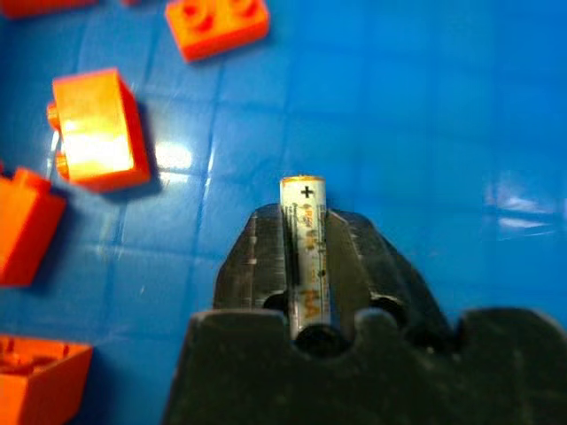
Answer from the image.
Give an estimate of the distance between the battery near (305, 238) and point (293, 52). roughly 6.4 cm
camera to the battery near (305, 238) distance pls It's roughly 10.6 cm from the lens.
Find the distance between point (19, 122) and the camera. 10.8 cm, roughly.
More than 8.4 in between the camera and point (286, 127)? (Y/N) N
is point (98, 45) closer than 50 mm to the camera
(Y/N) N
